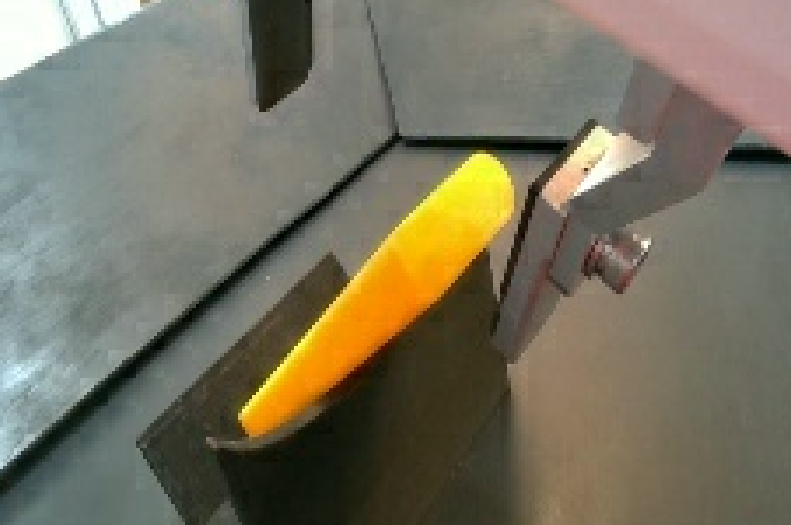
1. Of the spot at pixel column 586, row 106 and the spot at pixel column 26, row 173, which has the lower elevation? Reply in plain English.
The spot at pixel column 586, row 106 is lower.
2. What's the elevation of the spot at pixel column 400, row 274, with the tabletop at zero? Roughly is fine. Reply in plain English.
It's 10 cm up.
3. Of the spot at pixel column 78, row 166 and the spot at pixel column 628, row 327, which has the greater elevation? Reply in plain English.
The spot at pixel column 78, row 166 is higher.
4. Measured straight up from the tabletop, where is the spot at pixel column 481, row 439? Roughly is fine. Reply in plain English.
It's 0 cm up.
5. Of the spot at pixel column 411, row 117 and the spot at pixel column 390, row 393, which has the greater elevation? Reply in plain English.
It's the spot at pixel column 390, row 393.
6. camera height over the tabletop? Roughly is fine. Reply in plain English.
It's 16 cm up.
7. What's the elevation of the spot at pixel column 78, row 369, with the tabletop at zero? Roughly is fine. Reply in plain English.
It's 2 cm up.
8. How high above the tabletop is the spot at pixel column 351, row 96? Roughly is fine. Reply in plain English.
Its height is 4 cm.
